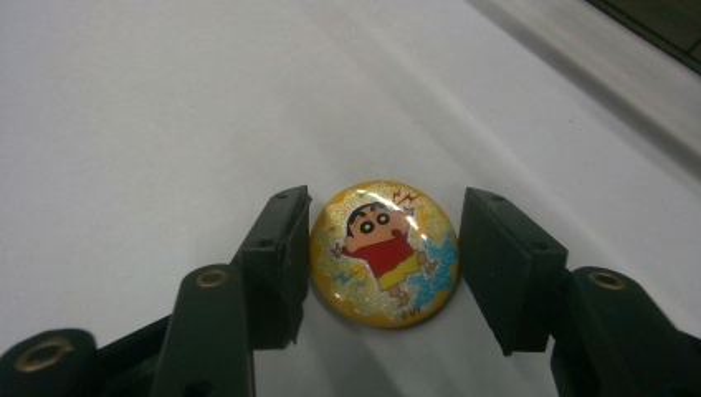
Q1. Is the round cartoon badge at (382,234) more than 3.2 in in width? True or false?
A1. false

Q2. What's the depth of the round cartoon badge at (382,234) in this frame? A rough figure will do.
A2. 4 in

